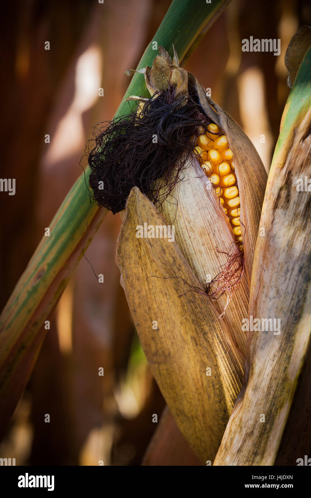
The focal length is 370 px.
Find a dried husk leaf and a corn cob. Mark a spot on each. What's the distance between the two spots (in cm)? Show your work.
Dried husk leaf: pixel (178, 333), depth ≈ 19.4 cm
Corn cob: pixel (220, 173), depth ≈ 19.2 cm
Difference in the image plane ≈ 8.7 cm
Depth difference = 19.4 - 19.2 = 0.2 cm
Total distance = √(difference in the image plane² + depth difference²) = √(8.7² + 0.2²) = 8.7 cm
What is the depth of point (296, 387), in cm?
17.0
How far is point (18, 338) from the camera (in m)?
0.255
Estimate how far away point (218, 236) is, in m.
0.189
